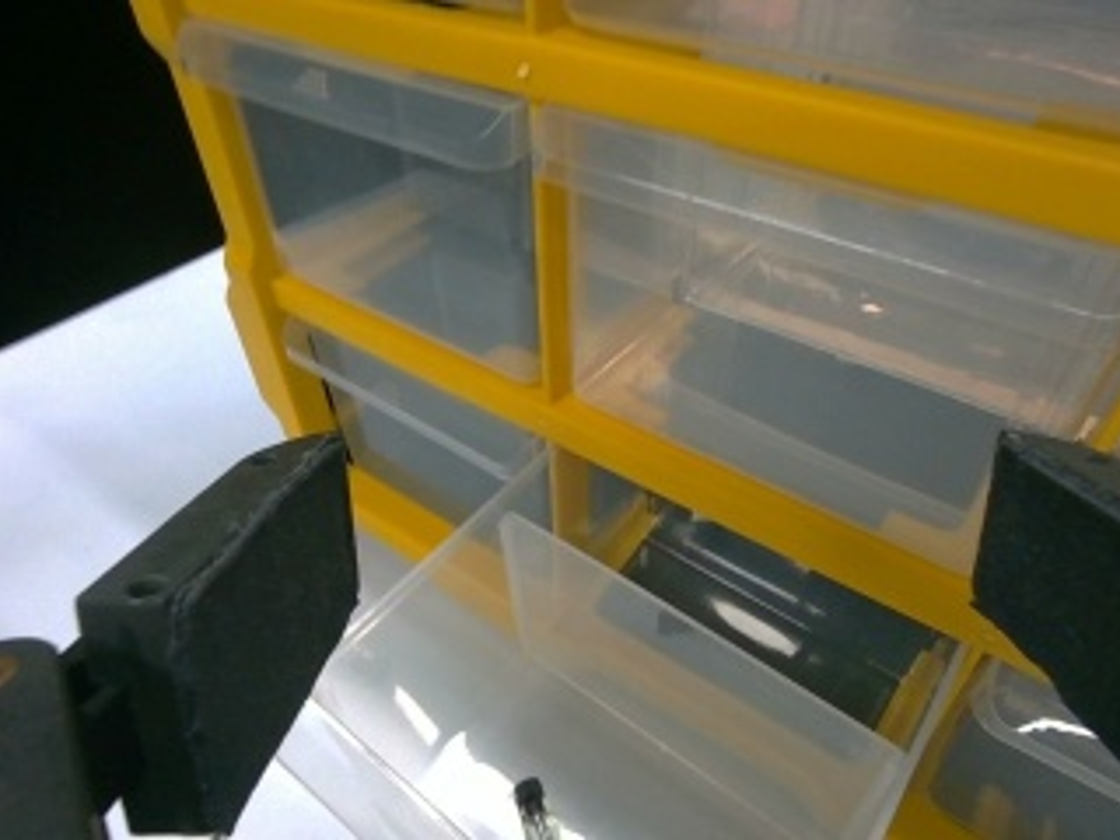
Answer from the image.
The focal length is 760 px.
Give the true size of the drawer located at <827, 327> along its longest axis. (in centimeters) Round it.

11 cm

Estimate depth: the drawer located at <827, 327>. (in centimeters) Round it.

16 cm

